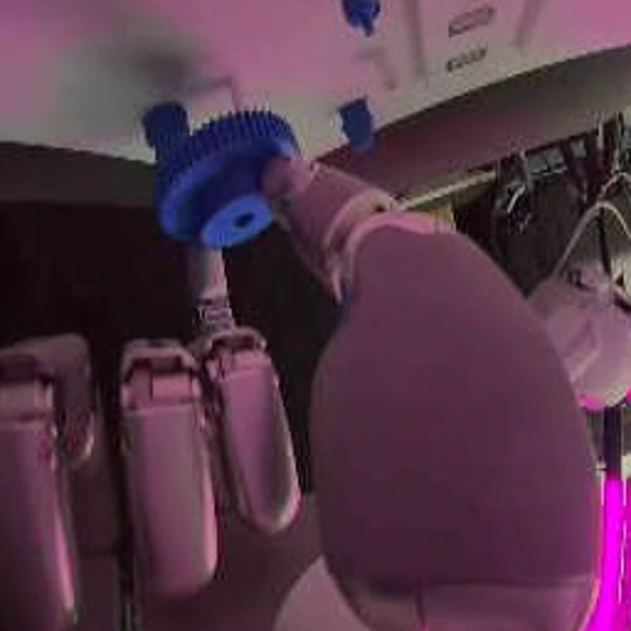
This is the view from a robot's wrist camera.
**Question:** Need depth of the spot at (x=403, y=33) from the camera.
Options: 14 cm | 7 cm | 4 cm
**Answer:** 14 cm

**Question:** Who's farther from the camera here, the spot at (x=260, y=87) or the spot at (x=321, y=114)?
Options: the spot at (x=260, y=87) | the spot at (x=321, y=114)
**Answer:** the spot at (x=321, y=114)

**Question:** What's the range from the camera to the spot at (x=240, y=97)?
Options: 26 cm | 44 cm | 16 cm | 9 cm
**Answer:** 16 cm

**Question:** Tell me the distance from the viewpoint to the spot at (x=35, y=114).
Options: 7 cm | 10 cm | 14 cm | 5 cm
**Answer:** 10 cm

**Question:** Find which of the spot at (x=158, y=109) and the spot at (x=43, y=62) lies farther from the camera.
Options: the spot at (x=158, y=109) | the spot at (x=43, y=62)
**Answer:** the spot at (x=158, y=109)

